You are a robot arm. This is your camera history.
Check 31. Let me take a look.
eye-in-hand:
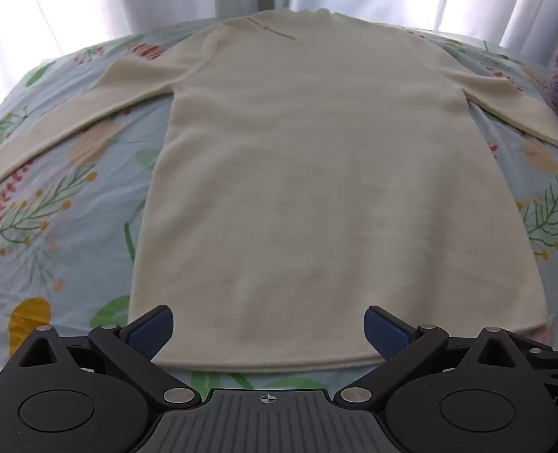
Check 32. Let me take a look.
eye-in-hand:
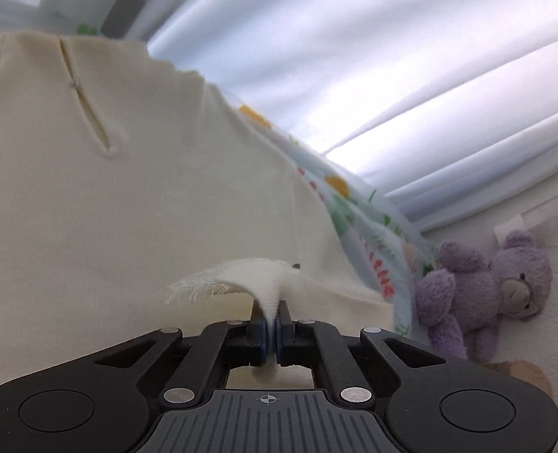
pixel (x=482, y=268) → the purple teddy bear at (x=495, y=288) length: 5.3 cm
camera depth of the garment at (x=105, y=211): 17.2 cm
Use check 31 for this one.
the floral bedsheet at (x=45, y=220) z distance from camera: 25.8 cm
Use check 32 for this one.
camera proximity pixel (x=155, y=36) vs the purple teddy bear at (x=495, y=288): Pixel (x=155, y=36)
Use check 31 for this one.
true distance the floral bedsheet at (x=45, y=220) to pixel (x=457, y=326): 41.5 cm
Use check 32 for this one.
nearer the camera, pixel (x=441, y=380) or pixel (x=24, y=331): Pixel (x=441, y=380)
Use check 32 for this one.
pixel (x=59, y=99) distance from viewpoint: 16.5 cm
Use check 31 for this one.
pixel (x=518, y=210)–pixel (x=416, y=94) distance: 19.3 cm
